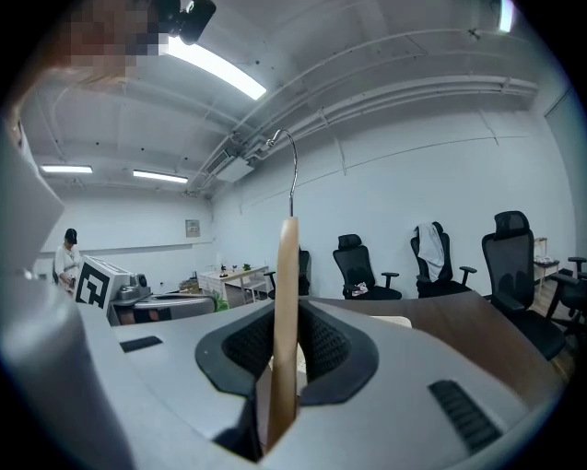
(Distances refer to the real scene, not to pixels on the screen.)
Can you measure point (327,300) to point (392,168)?
1.87 meters

How far apart are point (249,234) and point (176,261) in real space, point to point?
2.58 meters

What's the depth of point (392,168) in this frame?
1.55 meters

In three-dimensional space, how far apart are point (279,205) and point (174,251)?
3.52 meters

Is the distance from the camera to point (223,170) greater than the distance to point (176,261)?
no

Is point (249,234) nearer the camera than point (279,205), or is it the reverse?
point (279,205)

